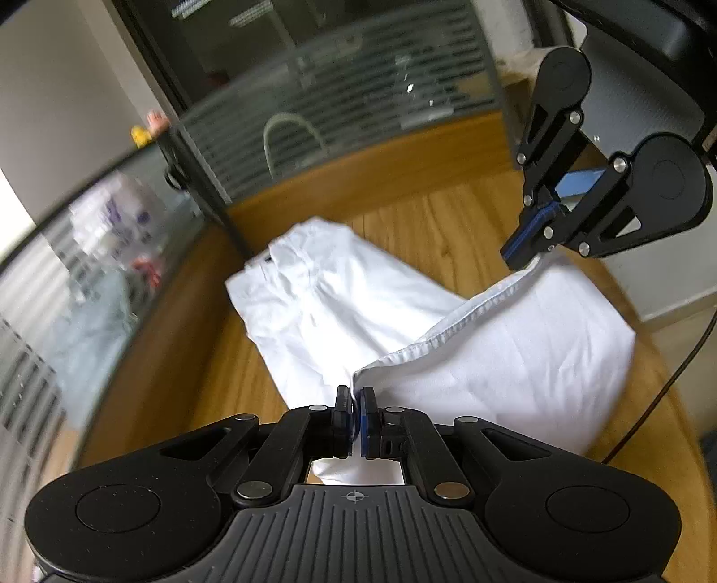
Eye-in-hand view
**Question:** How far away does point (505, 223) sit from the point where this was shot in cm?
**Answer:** 42.1cm.

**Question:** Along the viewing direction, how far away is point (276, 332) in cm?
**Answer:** 40.9cm.

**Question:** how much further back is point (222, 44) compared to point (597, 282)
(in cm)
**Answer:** 69.3cm.

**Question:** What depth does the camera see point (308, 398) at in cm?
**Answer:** 33.1cm.

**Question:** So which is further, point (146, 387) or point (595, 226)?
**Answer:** Point (146, 387).

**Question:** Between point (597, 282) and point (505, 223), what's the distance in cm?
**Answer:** 16.2cm.

